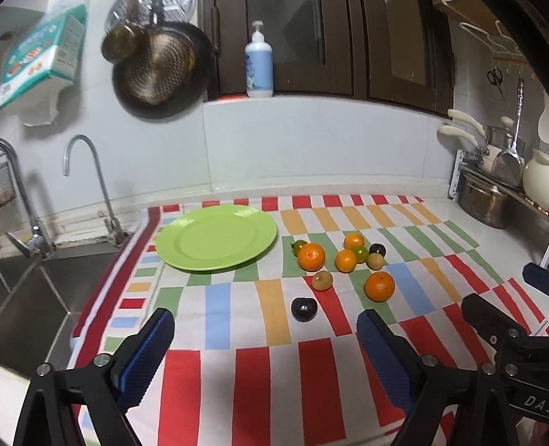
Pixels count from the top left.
Q1. delta depth the point at (x=111, y=152) vs the point at (x=155, y=303)?
A1. by 0.167 m

Q2. Who is nearer to the camera, the plum at pixel (x=304, y=309) or the point at (x=245, y=205)?
A2. Going with the plum at pixel (x=304, y=309).

Q3. What distance is the point at (x=403, y=67) from the camera at?
A3. The point at (x=403, y=67) sits about 0.513 m away.

Q4. How far back is the point at (x=386, y=160) relative to the point at (x=280, y=118), as seen by the camera?
A4. Something like 0.079 m.

Q5. Less than 1 m from the camera: is that where the point at (x=454, y=209) is?
A5. yes

